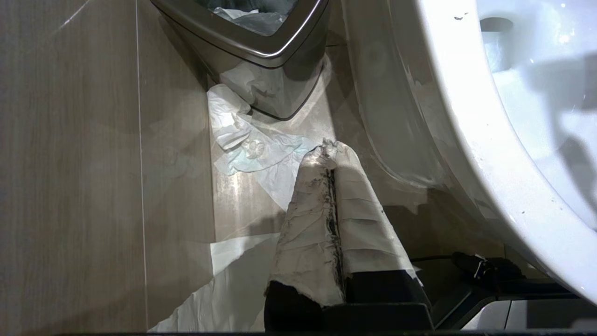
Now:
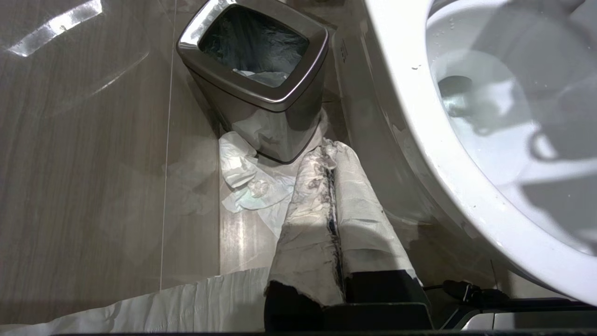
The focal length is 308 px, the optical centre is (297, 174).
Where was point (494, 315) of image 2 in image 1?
[510, 303]
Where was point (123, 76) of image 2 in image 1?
[62, 26]
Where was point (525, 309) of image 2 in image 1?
[544, 295]
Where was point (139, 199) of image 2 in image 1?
[107, 183]
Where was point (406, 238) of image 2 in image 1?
[414, 202]
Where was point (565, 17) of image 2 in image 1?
out of view
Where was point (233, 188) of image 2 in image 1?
[225, 149]
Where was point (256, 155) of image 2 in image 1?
[250, 110]
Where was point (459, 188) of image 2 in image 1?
[505, 188]
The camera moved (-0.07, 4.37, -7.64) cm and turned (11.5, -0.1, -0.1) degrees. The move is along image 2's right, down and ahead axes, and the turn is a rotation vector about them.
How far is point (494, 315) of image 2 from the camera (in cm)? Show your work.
Match in image 1: (510, 303)
Lens distortion: small
With the camera's turn undone = (510, 303) rotated by (-11.5, 0.1, 0.1) degrees = (535, 384)
Shift in y = 384 - 315 = 69 px
Pixels from centre = 384 - 174 = 210 px
Depth = (focal length * move down - pixels from centre * move ahead) / shift = (308 * 4.37 - 210 * (-7.64)) / 69 = (1345.96 - (-1604.4)) / 69 = 2950.36 / 69 = 42.8 cm
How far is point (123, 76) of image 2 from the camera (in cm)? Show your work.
Match in image 1: (62, 26)
Lens distortion: small
With the camera's turn undone = (62, 26) rotated by (-11.5, 0.1, 0.1) degrees = (80, 96)
Shift in x = 80 - 123 = -43 px
Pixels from centre = 80 - 297 = -217 px
Depth = (focal length * move right - pixels from centre * move ahead) / shift = (308 * (-0.07) - (-217) * (-7.64)) / (-43) = (-21.56 - 1657.88) / (-43) = -1679.44 / (-43) = 39.1 cm
